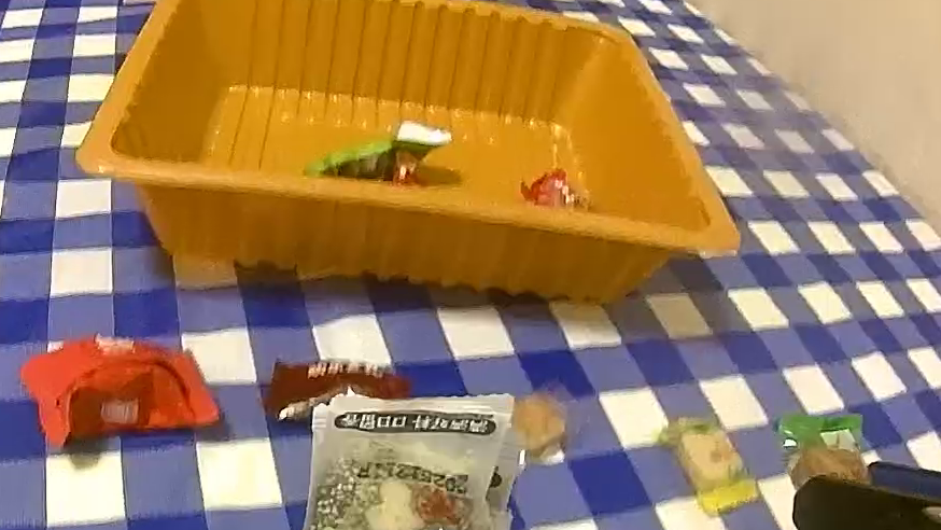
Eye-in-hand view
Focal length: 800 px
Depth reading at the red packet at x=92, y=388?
0.266 m

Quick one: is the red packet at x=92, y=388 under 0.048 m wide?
Yes

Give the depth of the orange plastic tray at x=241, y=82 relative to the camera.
0.455 m

